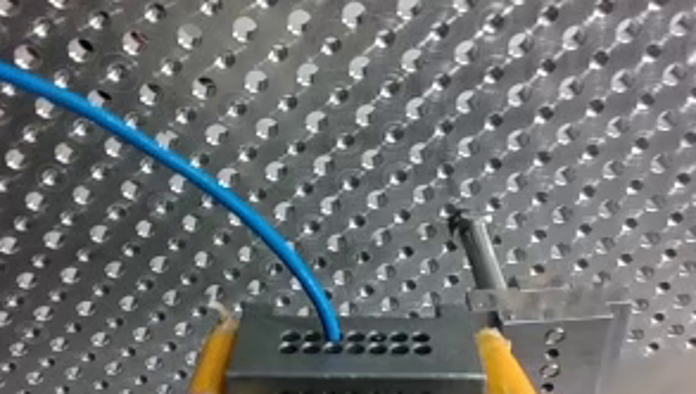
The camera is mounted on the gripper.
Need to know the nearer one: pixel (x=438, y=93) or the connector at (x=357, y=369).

connector at (x=357, y=369)

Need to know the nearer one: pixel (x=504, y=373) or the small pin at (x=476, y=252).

pixel (x=504, y=373)

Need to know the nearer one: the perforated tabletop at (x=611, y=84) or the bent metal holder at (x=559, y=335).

bent metal holder

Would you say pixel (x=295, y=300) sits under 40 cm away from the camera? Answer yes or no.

yes

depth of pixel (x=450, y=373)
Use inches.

4

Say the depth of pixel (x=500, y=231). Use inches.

12

